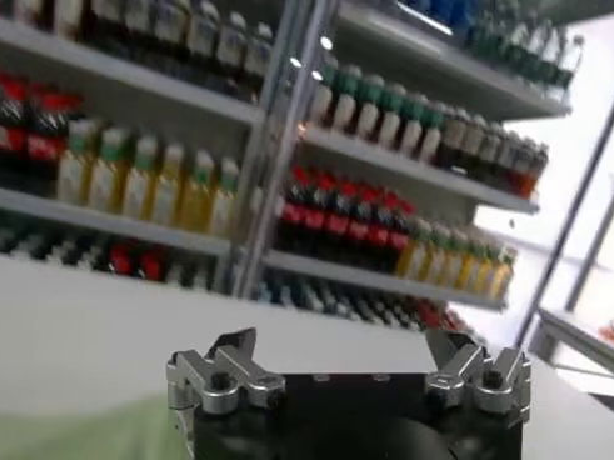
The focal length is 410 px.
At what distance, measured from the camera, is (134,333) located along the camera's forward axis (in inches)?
18.08

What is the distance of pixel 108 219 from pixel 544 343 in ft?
4.27

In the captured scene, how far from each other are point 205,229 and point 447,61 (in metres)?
0.85

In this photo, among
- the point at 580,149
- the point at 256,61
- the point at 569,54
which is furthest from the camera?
the point at 580,149

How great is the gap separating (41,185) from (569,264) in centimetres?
251.2

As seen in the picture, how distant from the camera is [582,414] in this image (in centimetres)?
60.7

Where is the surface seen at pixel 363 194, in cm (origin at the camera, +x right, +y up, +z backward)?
(17.1, 10.7, -123.9)

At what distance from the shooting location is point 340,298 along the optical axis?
4.614 feet

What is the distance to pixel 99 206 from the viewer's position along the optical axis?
40.68 inches

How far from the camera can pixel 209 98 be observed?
40.43 inches

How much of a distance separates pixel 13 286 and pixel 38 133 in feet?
2.10

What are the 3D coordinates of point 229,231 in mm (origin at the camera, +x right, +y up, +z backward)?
(-210, -5, -1125)

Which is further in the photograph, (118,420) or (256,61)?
(256,61)

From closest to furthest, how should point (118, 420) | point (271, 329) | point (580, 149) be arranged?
point (118, 420) → point (271, 329) → point (580, 149)

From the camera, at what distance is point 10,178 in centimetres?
97.9

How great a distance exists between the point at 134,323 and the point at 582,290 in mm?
2617

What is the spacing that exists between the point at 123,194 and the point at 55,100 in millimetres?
261

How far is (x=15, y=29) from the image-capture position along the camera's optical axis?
89.8 centimetres

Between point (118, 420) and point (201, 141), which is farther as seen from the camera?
point (201, 141)

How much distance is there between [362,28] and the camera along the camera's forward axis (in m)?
1.12

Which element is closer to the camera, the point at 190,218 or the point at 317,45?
the point at 317,45

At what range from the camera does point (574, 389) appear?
69.2 centimetres

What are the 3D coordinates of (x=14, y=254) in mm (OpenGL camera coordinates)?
(-715, -60, -1019)
